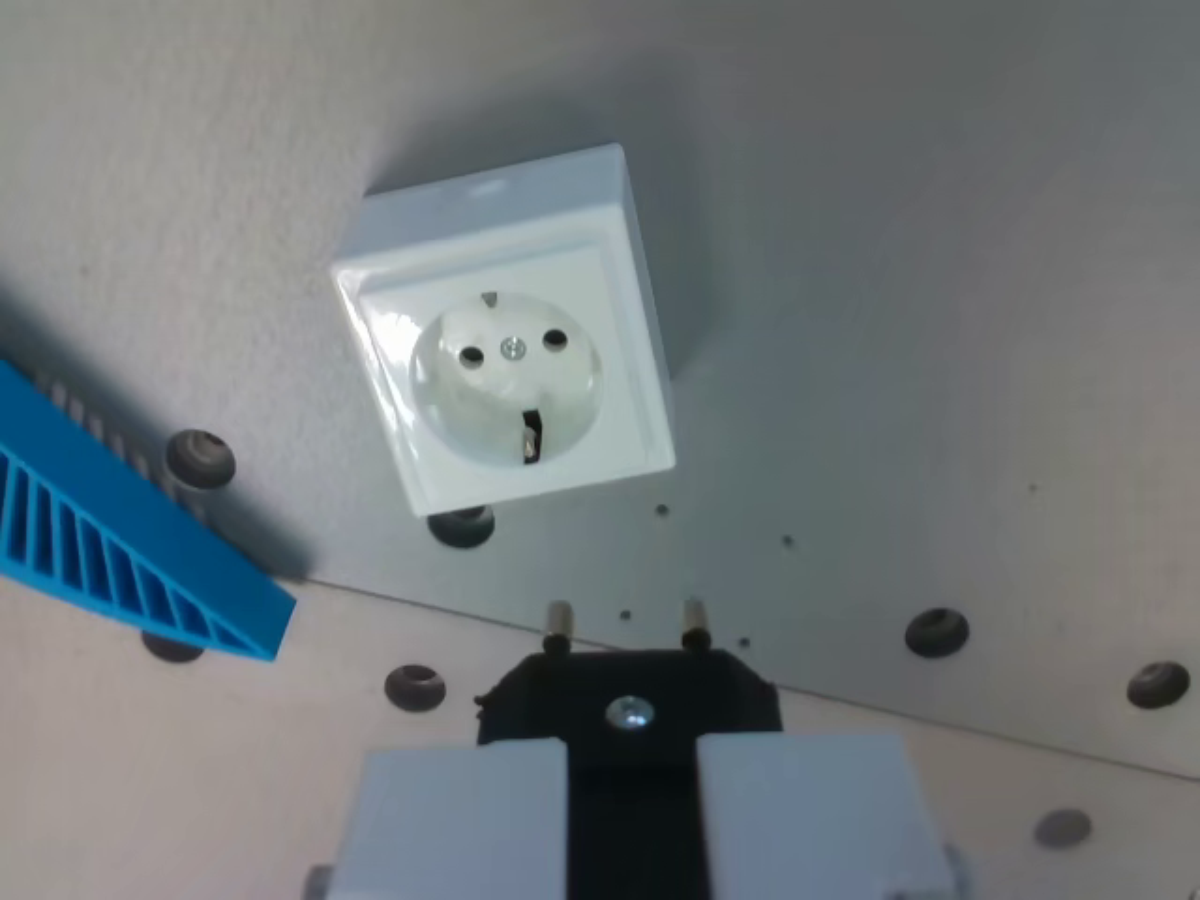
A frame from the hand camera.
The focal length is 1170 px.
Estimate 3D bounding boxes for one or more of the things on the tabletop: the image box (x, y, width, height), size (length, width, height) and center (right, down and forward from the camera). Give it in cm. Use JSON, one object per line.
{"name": "white power socket", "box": [332, 144, 343, 372], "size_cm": [5.9, 5.8, 4.9], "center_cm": [-1.7, -2.8, 25.6]}

